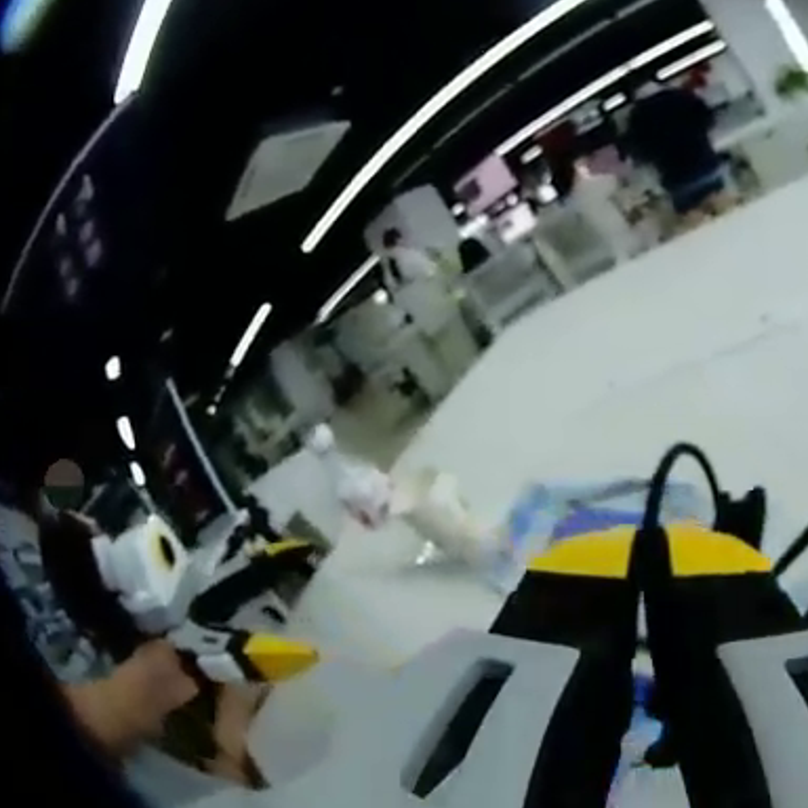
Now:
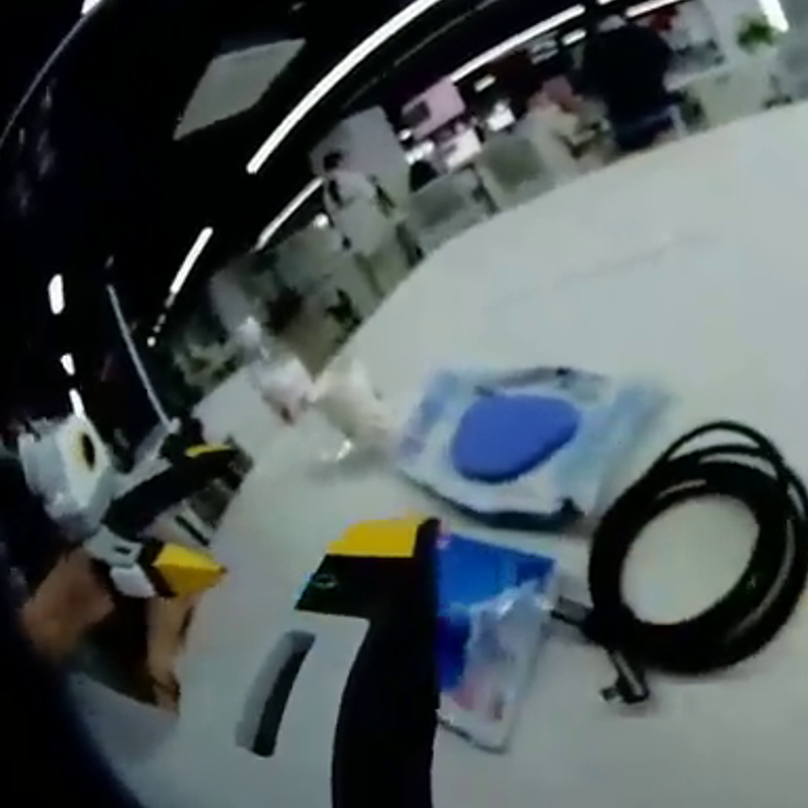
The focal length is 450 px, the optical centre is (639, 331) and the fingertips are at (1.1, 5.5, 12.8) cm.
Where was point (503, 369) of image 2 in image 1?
[594, 482]
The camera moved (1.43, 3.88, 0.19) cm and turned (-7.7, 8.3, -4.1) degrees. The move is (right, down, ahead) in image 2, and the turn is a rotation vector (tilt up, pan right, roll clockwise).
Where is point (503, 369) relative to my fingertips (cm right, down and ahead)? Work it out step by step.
In image 1: (594, 482)
Lens distortion: too large to triangulate
Estimated depth ≈ 36.1 cm
Right of the camera ≈ -11.3 cm
Down from the camera ≈ 3.2 cm
Offset = (right, down, depth) - fingertips = (-11.3, 3.2, 36.1) - (1.1, 5.5, 12.8) = (-12.4, -2.3, 23.3) cm
Would closing now pinch that exact spot? no
